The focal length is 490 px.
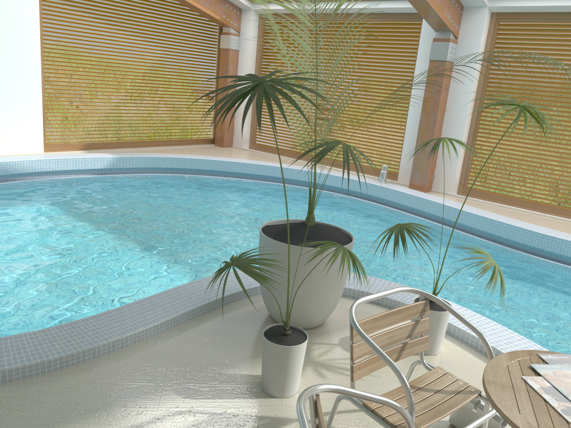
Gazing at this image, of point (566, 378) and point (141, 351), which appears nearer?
point (566, 378)

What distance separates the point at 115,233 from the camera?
5.75 metres

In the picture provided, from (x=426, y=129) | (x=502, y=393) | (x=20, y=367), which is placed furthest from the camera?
(x=426, y=129)

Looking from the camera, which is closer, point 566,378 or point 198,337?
point 566,378

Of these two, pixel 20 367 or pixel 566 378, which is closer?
pixel 566 378

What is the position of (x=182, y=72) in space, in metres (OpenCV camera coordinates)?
(-2.31, -3.16, 11.04)

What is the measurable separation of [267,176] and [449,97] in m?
3.54

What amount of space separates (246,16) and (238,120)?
7.41 ft

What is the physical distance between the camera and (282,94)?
203 centimetres

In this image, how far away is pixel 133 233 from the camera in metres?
5.81

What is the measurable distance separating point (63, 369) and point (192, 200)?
4.94 m

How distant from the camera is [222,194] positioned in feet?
26.6

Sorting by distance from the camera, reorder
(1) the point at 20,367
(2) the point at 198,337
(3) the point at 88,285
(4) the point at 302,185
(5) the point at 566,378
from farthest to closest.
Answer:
(4) the point at 302,185 > (3) the point at 88,285 > (2) the point at 198,337 > (1) the point at 20,367 > (5) the point at 566,378

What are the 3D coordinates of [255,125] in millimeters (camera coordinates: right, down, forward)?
(-706, -2053, 11485)

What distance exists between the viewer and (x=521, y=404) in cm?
159

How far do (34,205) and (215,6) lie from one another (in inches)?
236

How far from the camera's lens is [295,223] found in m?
3.73

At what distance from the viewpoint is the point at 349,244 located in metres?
3.27

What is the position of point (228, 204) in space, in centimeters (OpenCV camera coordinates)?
(-87, -14, 752)

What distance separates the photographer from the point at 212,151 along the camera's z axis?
1074 centimetres

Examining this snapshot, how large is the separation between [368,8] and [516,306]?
6344 millimetres

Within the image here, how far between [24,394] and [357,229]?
5.02 meters

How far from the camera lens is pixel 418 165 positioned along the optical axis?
8.53 m
